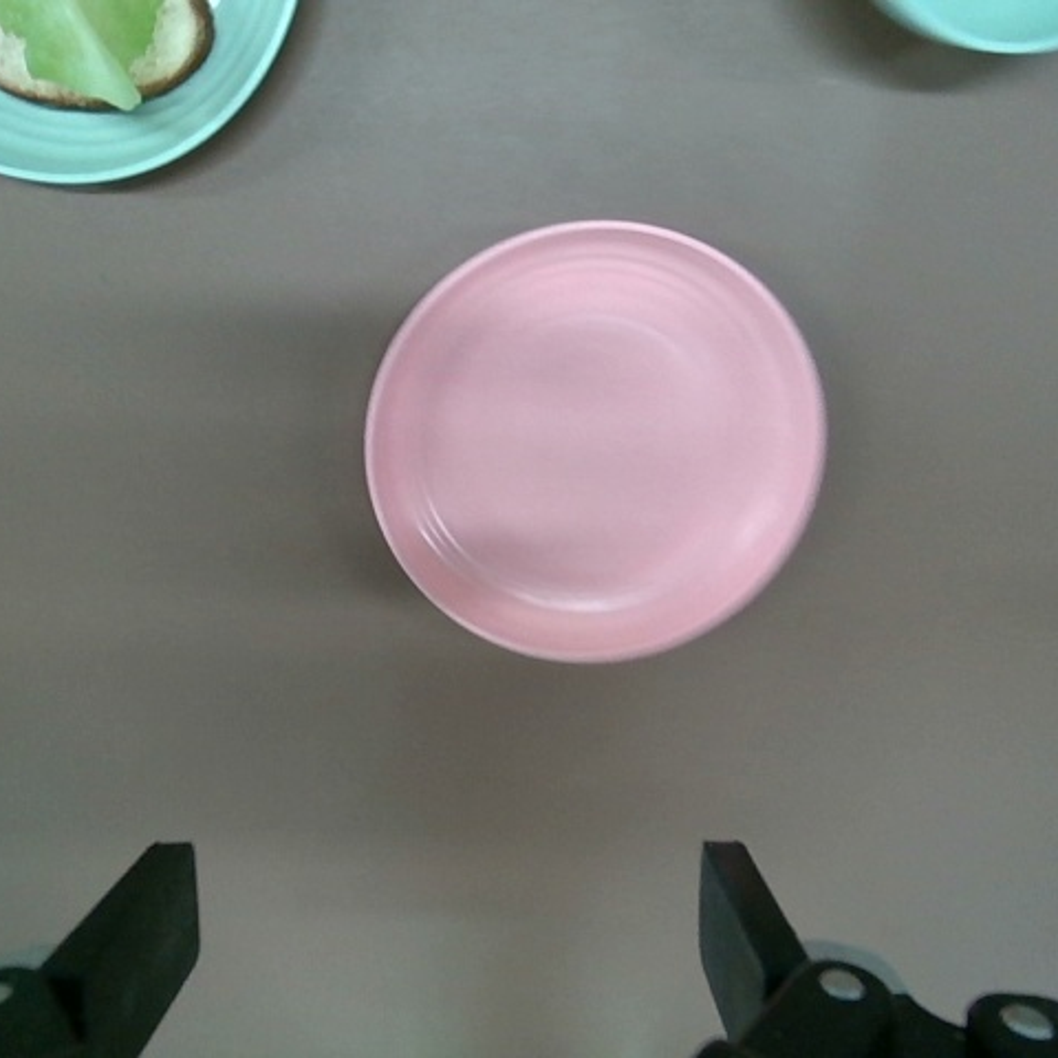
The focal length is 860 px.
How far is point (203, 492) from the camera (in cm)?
39.6
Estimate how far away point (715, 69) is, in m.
0.334
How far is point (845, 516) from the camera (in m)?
0.409
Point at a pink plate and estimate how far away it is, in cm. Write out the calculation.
Location: (598, 437)
Edges: (364, 441), (825, 441)
Size in pixels = 825 - 364 = 461 px
Physical size ≈ 19.9 cm
Distance = focal length * physical size / size in pixels = 860 * 19.9 / 461 = 37.1 cm
